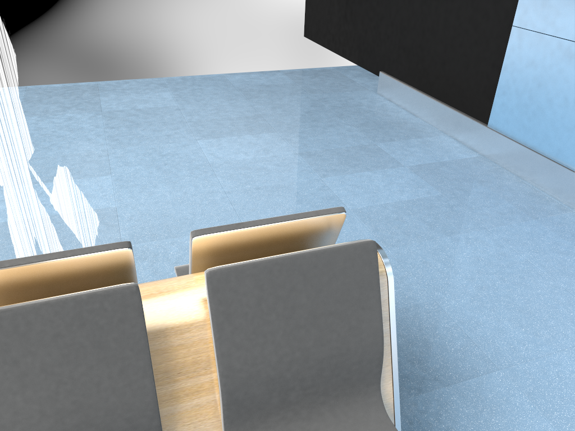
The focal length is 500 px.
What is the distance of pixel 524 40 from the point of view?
12.1ft

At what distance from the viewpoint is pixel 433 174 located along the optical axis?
3.88m

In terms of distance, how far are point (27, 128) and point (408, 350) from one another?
1923mm

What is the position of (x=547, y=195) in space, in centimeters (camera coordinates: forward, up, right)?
(363, 15, 190)

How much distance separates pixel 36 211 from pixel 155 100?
324 cm

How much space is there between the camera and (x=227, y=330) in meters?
1.30

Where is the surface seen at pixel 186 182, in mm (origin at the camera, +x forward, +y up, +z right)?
(3627, 239, -738)

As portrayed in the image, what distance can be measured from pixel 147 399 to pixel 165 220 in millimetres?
2014

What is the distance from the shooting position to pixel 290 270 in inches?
52.5

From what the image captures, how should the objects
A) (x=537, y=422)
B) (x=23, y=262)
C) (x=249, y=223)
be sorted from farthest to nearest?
(x=537, y=422)
(x=249, y=223)
(x=23, y=262)

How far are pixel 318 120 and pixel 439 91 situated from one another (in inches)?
55.1

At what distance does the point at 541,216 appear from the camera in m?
3.36

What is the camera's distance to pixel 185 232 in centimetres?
305

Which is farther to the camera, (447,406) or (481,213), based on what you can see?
(481,213)

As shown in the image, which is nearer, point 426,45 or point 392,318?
point 392,318

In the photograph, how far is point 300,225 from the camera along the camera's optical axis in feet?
5.02

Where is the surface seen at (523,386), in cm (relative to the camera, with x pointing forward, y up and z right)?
(211, -72, 100)

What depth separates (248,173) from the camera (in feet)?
12.4

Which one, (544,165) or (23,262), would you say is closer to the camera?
(23,262)

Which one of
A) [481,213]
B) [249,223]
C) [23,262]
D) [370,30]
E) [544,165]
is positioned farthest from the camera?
[370,30]

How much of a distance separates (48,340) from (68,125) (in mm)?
3834

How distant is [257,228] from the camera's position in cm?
147

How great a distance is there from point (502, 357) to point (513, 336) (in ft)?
0.56
